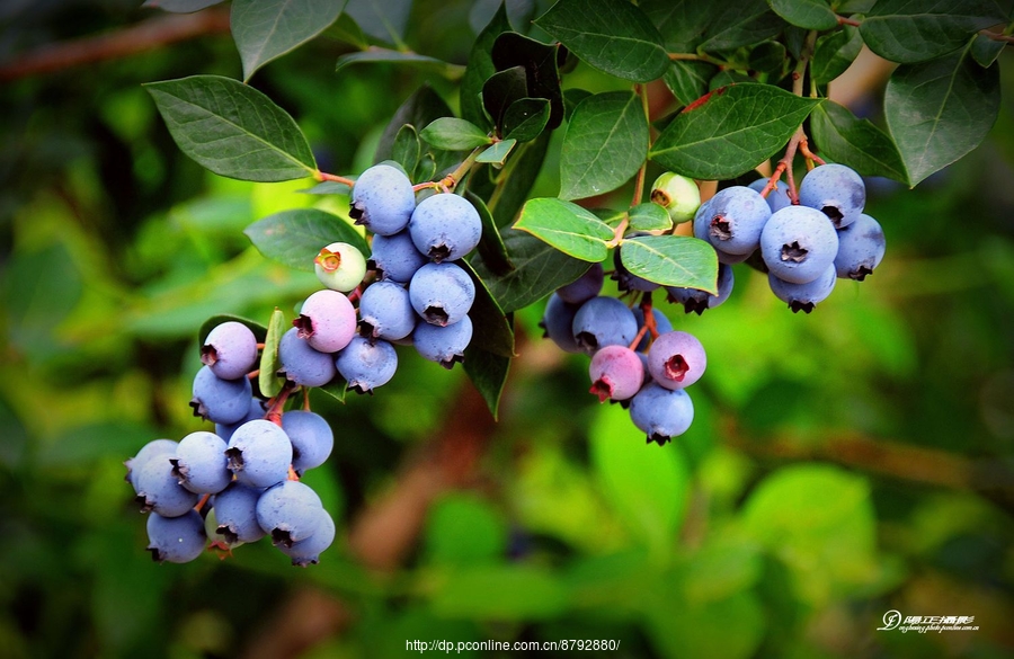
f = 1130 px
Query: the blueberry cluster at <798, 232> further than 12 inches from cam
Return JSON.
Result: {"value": false}
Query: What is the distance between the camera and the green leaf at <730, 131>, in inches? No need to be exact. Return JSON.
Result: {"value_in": 9}
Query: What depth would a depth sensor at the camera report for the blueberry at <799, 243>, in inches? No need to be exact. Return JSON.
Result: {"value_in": 8}
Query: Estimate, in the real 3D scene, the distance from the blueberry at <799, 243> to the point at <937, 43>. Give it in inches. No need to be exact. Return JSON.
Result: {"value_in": 2}
